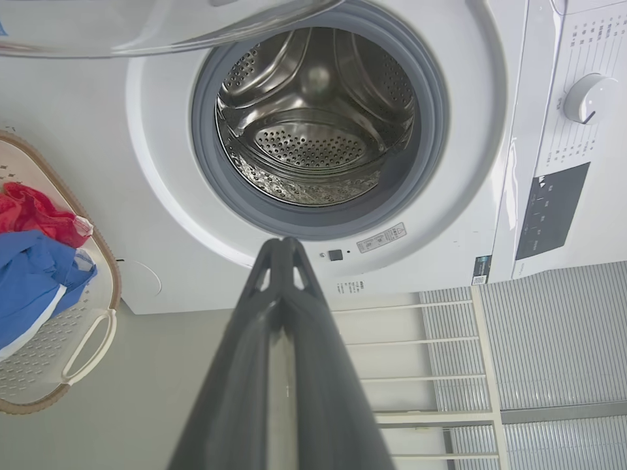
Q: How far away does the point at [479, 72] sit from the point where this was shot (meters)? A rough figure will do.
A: The camera is 0.38 m from the point at [479, 72].
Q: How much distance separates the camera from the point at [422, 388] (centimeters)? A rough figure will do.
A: Approximately 196 cm.
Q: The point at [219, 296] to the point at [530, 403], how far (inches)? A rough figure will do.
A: My estimate is 90 in.
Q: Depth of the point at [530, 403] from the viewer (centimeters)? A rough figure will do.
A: The camera is 203 cm from the point at [530, 403].
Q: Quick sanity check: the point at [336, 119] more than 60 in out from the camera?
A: No.
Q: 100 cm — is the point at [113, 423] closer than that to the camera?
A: Yes.
